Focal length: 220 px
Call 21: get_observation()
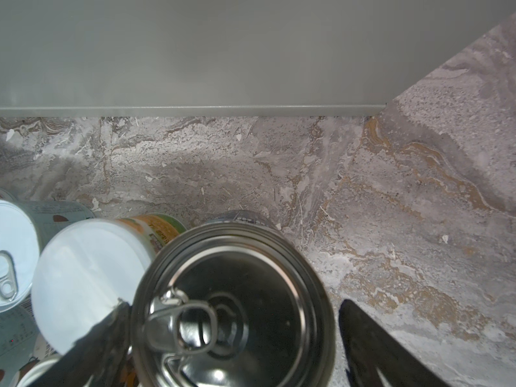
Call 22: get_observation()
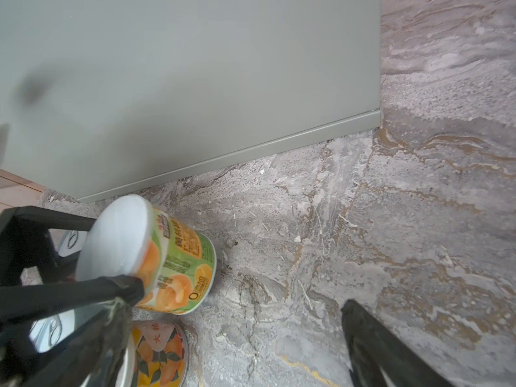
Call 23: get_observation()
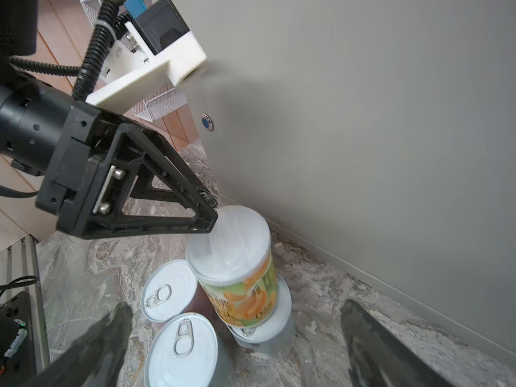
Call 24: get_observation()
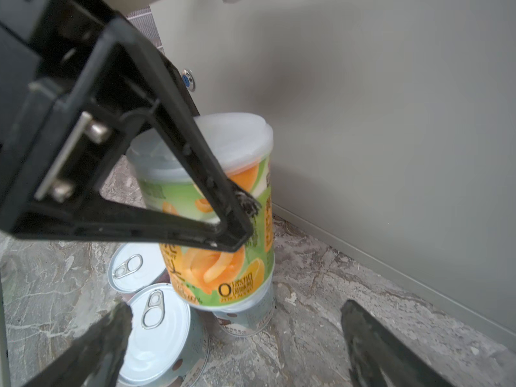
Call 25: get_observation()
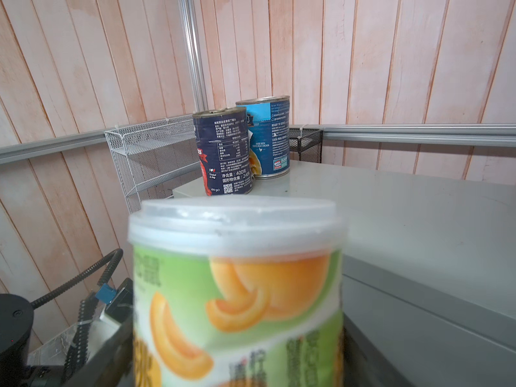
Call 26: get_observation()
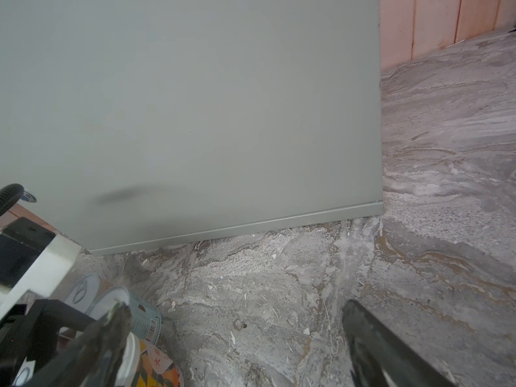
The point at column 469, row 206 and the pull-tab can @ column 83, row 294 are four hundred seventy-three millimetres apart.
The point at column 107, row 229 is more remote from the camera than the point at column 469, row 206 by ninety-seven millimetres.
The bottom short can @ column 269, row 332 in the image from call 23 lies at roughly two hundred ten millimetres from the camera.
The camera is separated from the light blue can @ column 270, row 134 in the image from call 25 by three hundred twenty millimetres.
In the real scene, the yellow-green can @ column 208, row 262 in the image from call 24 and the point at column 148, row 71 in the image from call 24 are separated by eighty millimetres, point to point.
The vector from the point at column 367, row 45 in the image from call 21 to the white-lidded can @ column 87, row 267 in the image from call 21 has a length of one hundred eighty-seven millimetres.
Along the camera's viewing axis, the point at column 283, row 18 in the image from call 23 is one hundred seventy-seven millimetres out.
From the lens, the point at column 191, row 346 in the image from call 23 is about two hundred eight millimetres away.
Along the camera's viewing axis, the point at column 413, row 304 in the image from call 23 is two hundred fifty-nine millimetres out.
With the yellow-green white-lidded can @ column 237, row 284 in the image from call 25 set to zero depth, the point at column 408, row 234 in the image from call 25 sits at one hundred fifty-five millimetres.
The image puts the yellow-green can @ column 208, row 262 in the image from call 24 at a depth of one hundred six millimetres.
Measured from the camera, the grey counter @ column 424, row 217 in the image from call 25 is two hundred twenty-eight millimetres away.
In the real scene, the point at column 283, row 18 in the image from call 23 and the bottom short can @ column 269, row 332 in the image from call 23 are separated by two hundred fifty-eight millimetres, point to point.
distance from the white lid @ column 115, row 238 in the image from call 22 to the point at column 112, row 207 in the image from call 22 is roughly thirty millimetres
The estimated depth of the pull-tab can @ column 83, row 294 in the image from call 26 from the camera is two hundred seventy-eight millimetres.
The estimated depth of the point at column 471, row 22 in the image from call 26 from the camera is four hundred forty-five millimetres.
